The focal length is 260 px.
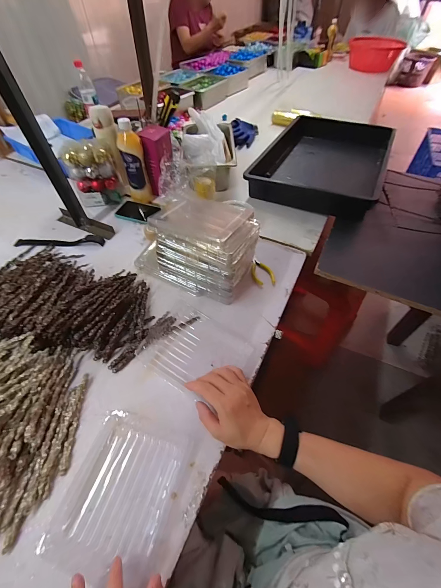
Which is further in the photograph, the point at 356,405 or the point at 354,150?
the point at 356,405

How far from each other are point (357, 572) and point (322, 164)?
101.9cm

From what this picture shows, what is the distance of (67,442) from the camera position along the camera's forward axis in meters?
0.410

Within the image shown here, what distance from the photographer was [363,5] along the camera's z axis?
1882 millimetres

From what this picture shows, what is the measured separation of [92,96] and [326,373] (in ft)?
4.961

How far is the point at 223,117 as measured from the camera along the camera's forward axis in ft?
3.856

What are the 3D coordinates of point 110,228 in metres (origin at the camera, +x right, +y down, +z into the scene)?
(-0.296, -0.178, 0.706)

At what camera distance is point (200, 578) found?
0.393m

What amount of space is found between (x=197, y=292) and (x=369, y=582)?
0.473 metres

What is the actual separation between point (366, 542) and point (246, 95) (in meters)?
1.667

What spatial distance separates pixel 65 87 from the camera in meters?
1.771

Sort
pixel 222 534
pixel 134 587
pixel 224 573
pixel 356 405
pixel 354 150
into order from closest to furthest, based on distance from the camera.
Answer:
pixel 134 587 < pixel 224 573 < pixel 222 534 < pixel 354 150 < pixel 356 405

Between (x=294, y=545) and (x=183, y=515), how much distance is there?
8.56 inches

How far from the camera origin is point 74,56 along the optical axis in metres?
1.746

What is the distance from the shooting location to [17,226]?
718mm

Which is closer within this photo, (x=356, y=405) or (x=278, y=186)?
(x=278, y=186)

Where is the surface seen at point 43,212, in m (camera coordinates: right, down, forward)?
(-0.512, -0.235, 0.756)

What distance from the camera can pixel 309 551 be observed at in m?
0.401

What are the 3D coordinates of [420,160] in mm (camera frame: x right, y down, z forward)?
(1302, -867, 1698)

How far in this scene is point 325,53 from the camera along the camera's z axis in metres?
1.695

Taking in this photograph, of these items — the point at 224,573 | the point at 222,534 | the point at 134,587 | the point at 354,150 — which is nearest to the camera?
the point at 134,587

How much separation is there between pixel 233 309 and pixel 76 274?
0.343m

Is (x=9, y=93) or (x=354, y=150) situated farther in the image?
(x=354, y=150)
